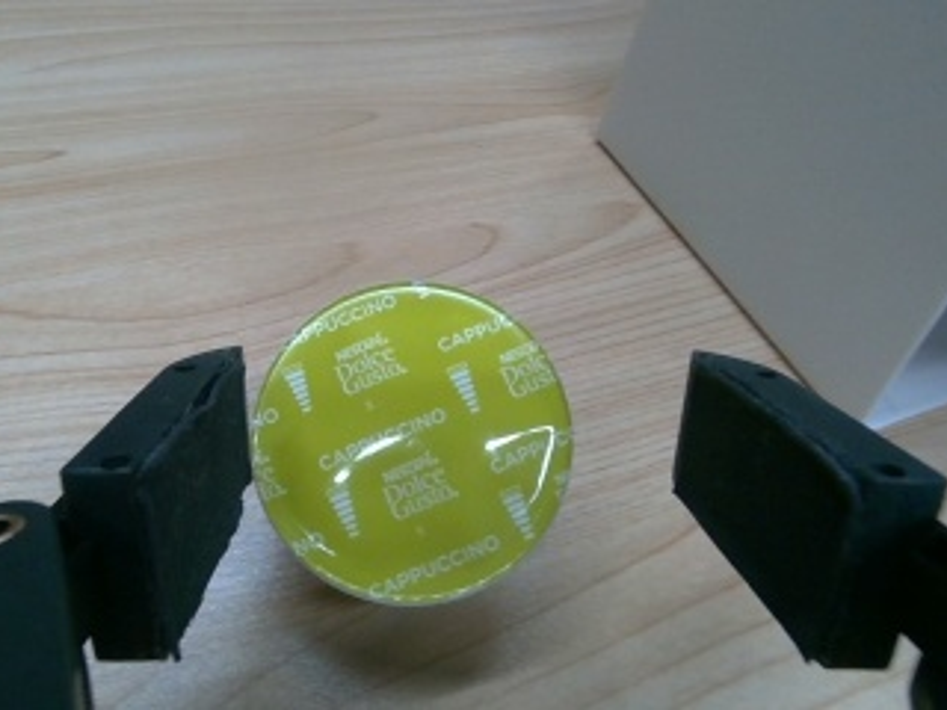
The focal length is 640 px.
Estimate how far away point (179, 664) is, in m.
0.112
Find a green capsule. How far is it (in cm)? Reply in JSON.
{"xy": [409, 442], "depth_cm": 10.2}
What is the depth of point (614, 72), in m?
0.255
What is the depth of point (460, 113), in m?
0.224
